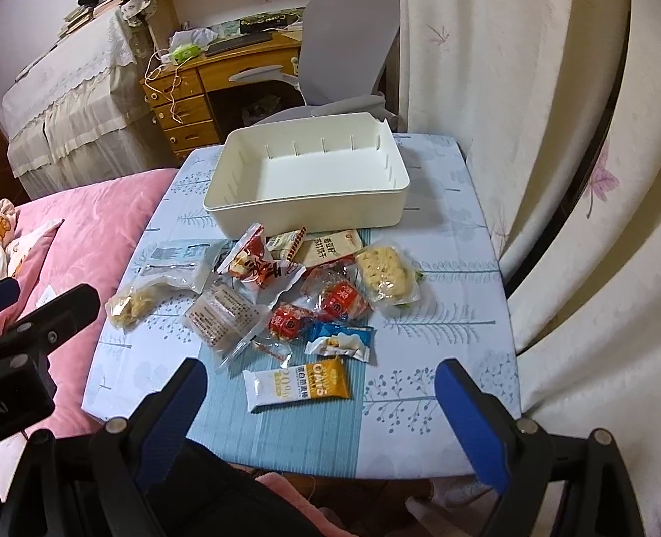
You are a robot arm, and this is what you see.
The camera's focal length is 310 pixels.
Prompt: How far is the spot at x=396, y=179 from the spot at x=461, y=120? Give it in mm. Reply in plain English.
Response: The straight-line distance between the spot at x=396, y=179 and the spot at x=461, y=120 is 267 millimetres.

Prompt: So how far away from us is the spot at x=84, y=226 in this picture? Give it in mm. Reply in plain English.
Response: In camera coordinates, the spot at x=84, y=226 has a depth of 798 millimetres.

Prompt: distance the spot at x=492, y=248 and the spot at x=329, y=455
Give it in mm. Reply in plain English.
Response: The distance of the spot at x=492, y=248 from the spot at x=329, y=455 is about 391 millimetres.

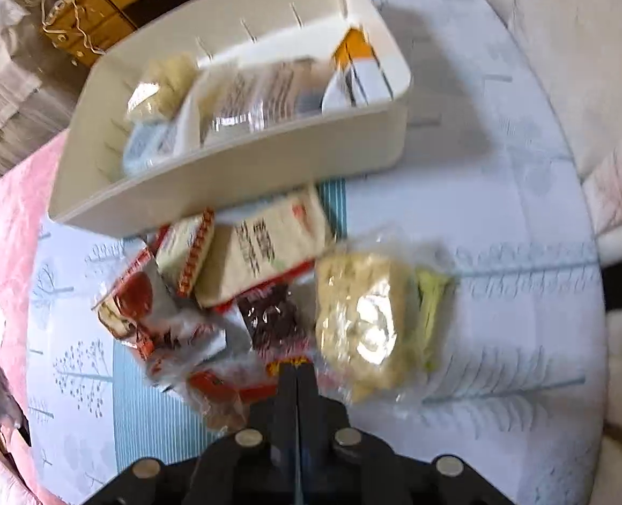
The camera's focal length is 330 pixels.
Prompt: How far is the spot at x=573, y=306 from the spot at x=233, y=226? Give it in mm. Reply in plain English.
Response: The straight-line distance between the spot at x=573, y=306 and the spot at x=233, y=226 is 281 millimetres.

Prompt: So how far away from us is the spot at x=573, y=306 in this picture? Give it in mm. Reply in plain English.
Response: In camera coordinates, the spot at x=573, y=306 has a depth of 189 millimetres.

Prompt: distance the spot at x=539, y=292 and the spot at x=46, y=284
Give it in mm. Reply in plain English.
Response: The distance of the spot at x=539, y=292 from the spot at x=46, y=284 is about 557 millimetres.

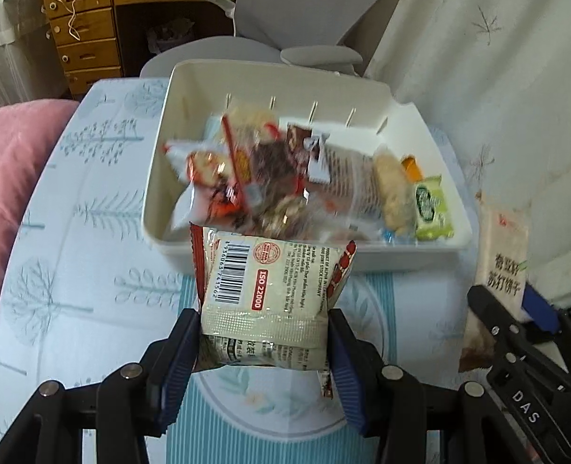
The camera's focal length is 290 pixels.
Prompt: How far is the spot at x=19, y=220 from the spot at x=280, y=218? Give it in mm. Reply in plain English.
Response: The straight-line distance between the spot at x=19, y=220 and the spot at x=280, y=218 is 523 millimetres.

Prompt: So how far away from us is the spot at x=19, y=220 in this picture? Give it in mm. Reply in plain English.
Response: In camera coordinates, the spot at x=19, y=220 has a depth of 388 millimetres.

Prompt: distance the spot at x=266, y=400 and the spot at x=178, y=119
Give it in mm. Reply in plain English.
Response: The distance of the spot at x=266, y=400 from the spot at x=178, y=119 is about 311 millimetres.

